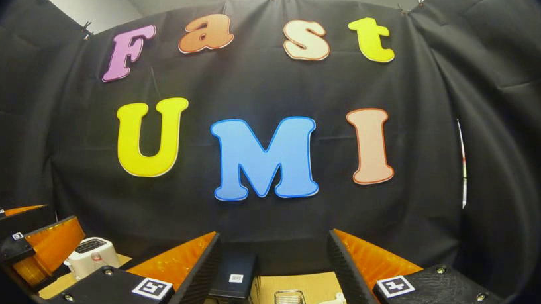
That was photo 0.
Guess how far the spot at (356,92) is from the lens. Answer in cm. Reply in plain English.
From the lens, the spot at (356,92) is about 67 cm away.
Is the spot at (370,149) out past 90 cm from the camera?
Nope
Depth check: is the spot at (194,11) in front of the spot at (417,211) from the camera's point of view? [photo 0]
Nope
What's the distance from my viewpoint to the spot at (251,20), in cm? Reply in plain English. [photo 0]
Seen from the camera, the spot at (251,20) lies at a depth of 70 cm.
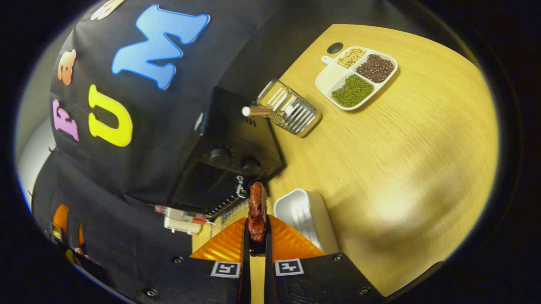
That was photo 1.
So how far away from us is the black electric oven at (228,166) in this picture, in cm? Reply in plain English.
The z-distance from the camera to the black electric oven at (228,166) is 30 cm.
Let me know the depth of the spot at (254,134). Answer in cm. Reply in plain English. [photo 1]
The distance from the camera to the spot at (254,134) comes out to 31 cm.
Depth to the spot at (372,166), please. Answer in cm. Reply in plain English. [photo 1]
The z-distance from the camera to the spot at (372,166) is 19 cm.
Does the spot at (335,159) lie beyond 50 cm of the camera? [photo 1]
Nope
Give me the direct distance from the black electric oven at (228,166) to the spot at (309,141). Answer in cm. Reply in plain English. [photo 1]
The Euclidean distance from the black electric oven at (228,166) to the spot at (309,141) measures 16 cm.
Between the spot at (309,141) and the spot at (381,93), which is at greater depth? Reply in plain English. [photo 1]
Given the spot at (309,141) and the spot at (381,93), the farther one from the lens is the spot at (309,141).
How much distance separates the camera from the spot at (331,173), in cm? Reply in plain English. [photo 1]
The distance from the camera to the spot at (331,173) comes out to 24 cm.
